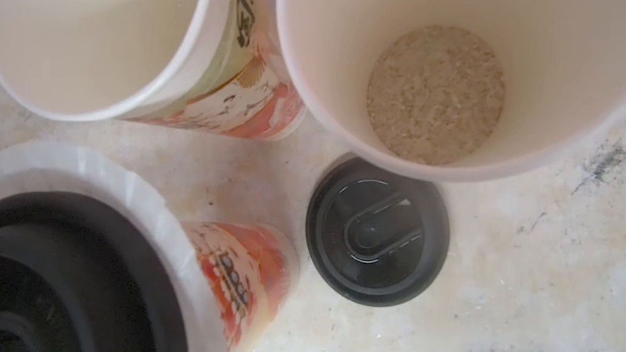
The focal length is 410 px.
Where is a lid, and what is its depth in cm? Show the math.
Position in the image: (376, 215)
Edges: (307, 213), (444, 260)
Size in the image = sqrt((444 - 307)^2 + (260 - 213)^2) = 145 px
True size ≈ 8.6 cm
Depth = focal length * true size / size in the image = 410 * 8.6 / 145 = 24.3 cm
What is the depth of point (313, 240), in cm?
26.3
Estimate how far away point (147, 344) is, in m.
0.106
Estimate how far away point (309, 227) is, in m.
0.265
